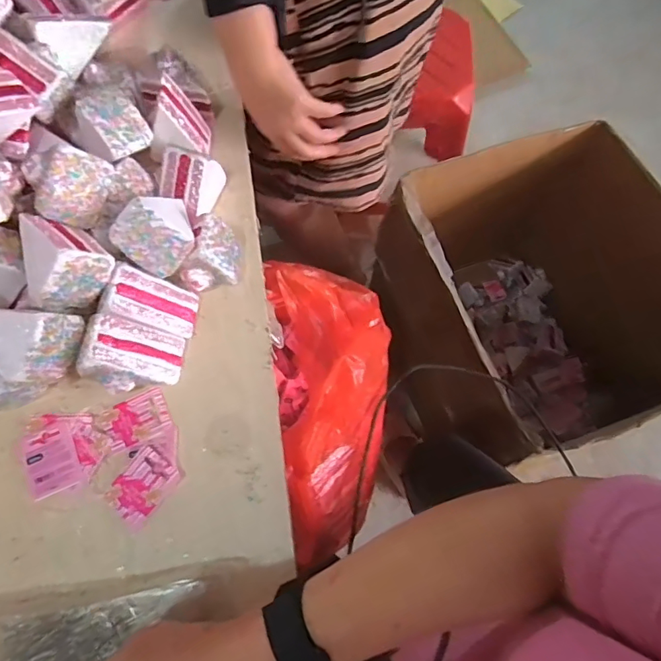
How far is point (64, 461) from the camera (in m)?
0.468
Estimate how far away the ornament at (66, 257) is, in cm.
47.3
